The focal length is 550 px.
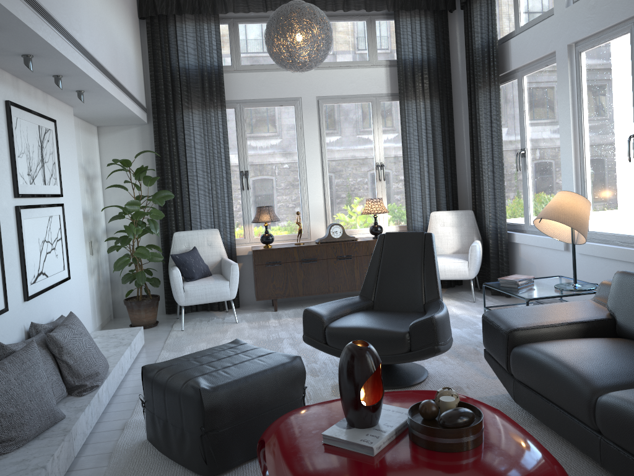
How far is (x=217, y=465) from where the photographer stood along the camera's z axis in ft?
7.29

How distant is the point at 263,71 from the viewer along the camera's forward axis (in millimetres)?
5570

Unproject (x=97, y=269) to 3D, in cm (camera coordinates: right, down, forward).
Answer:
(-199, 49, 498)

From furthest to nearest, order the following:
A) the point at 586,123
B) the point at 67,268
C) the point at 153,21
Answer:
1. the point at 153,21
2. the point at 586,123
3. the point at 67,268

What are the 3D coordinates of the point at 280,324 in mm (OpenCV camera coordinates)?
(-310, 926, 4688)

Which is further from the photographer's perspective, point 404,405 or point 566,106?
point 566,106

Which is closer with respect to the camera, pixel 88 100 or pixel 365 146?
pixel 88 100

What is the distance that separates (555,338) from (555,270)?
201 centimetres

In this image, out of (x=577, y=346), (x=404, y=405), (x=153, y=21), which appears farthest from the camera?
(x=153, y=21)

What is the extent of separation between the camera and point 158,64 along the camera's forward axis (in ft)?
17.3

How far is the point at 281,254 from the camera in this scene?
5168mm

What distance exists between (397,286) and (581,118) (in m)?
1.95

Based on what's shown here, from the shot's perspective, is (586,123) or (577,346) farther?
(586,123)

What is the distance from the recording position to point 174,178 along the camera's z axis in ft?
17.5

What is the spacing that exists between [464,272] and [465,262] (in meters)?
0.09

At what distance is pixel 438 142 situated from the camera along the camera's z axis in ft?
18.7

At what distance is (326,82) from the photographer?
5.67 metres

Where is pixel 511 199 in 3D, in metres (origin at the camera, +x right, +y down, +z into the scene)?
(1.86, -0.15, 5.25)

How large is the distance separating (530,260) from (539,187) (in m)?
0.65

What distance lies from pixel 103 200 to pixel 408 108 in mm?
3197

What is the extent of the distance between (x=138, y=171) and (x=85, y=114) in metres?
0.64

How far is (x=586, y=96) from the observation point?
404 cm

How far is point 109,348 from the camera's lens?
3.75 m
